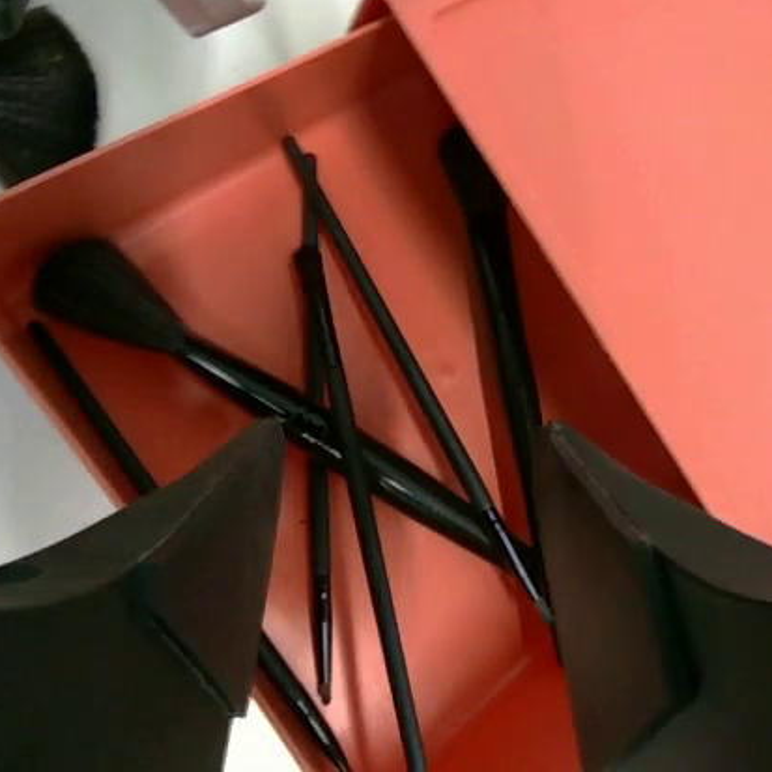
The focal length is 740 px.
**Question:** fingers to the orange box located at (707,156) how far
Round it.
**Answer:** 12 cm

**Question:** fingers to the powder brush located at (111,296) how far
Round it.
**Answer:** 9 cm

